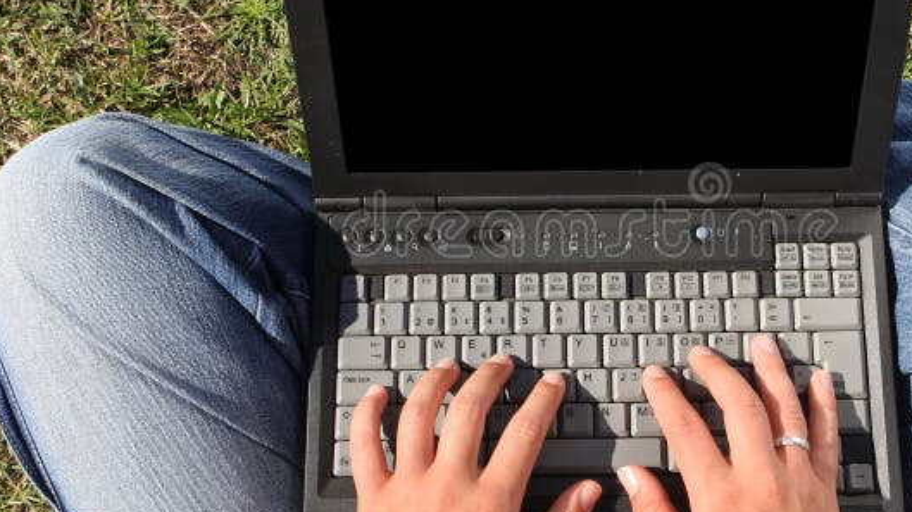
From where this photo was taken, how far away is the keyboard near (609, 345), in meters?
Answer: 0.877
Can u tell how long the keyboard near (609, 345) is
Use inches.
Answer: 11.0
